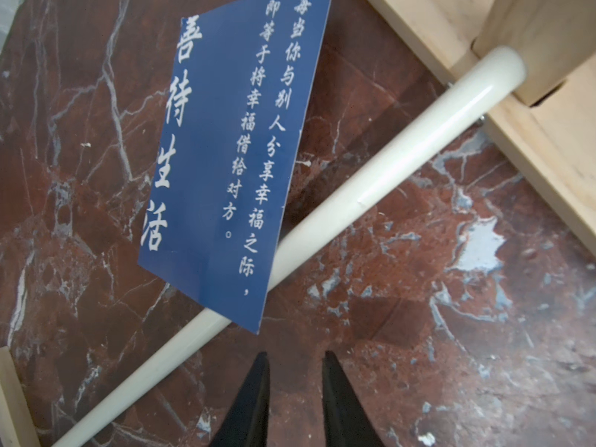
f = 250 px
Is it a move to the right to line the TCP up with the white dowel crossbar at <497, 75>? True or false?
true
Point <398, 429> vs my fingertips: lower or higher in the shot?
lower
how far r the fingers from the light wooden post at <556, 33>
11.6 centimeters
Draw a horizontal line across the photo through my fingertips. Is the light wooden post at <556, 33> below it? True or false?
false
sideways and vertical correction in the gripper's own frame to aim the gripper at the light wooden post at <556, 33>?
right: 6.0 centimeters and up: 9.8 centimeters
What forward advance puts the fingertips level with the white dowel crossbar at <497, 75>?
2.4 centimeters
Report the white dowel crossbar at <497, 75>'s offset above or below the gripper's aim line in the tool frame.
up: 9.1 centimeters
